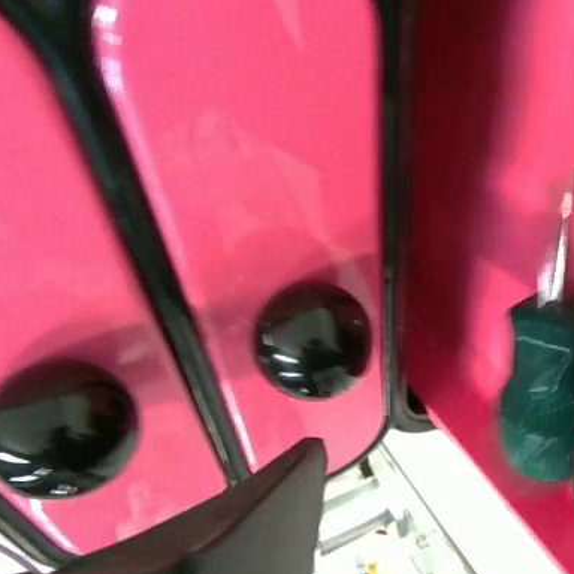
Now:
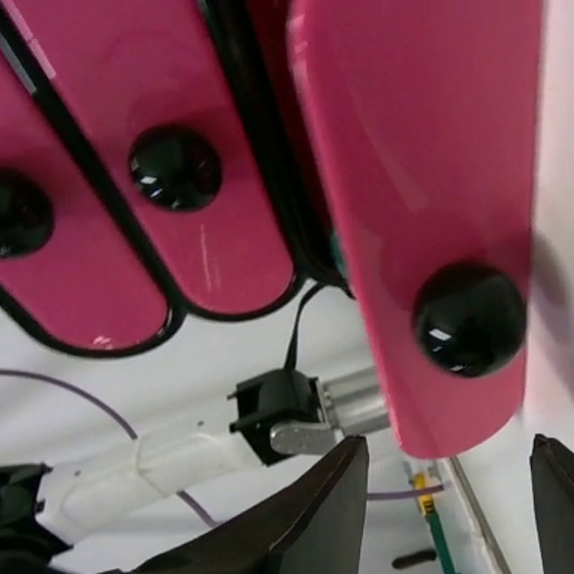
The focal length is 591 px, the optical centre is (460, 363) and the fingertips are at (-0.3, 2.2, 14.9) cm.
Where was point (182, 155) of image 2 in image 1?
[335, 328]
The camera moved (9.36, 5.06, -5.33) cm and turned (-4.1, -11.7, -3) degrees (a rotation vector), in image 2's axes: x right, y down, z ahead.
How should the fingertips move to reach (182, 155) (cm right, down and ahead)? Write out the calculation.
Same point in image 1: (335, 328)
Lens distortion: small
Corrected for the turn = (335, 328) rotated by (4.1, 11.7, 3) degrees = (460, 283)
Shift in x = 460 - 182 = 278 px
Pixels from centre = 460 - 460 = 0 px
Depth = (focal length * move right - pixels from centre * move ahead) / shift = (591 * 9.36 - 0 * (-5.33)) / 278 = (5531.76 - 0) / 278 = 5531.76 / 278 = 19.9 cm
Right of the camera ~ -9.5 cm
Down from the camera ~ -7.1 cm
Offset = (right, down, depth) - fingertips = (-9.5, -7.1, 19.9) - (-0.3, 2.2, 14.9) = (-9.2, -9.3, 5.0) cm
Is that point where the fingertips would close? no
